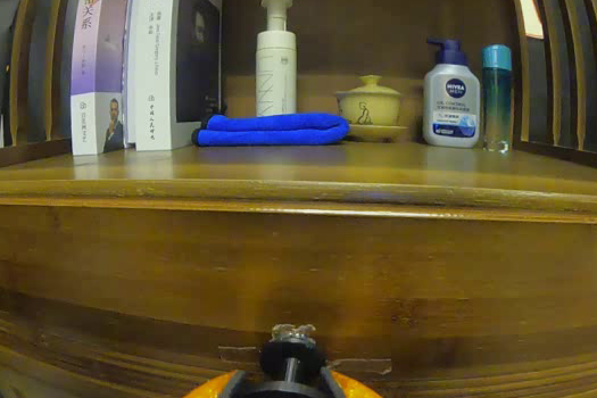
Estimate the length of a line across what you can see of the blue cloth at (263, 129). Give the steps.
True span ≈ 13.5 cm
Edges: (197, 131), (347, 127)
Span in the image = √((347 - 197)² + (131 - 127)²) = 150 px
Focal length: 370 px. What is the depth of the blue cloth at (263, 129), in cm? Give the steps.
Depth = focal length · true span / span in the image = 370 · 13.5 / 150 = 33.3 cm
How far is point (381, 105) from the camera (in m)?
0.358
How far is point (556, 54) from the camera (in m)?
0.290
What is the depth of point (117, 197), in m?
0.141
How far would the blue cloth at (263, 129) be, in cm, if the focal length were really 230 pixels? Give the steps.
Depth = focal length · true span / span in the image = 230 · 13.5 / 150 = 20.7 cm
